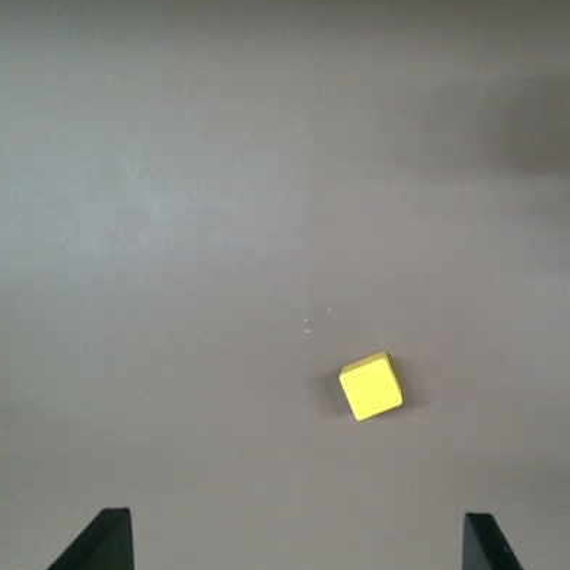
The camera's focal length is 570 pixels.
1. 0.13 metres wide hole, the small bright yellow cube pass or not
Yes
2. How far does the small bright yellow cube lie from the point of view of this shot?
0.559 metres
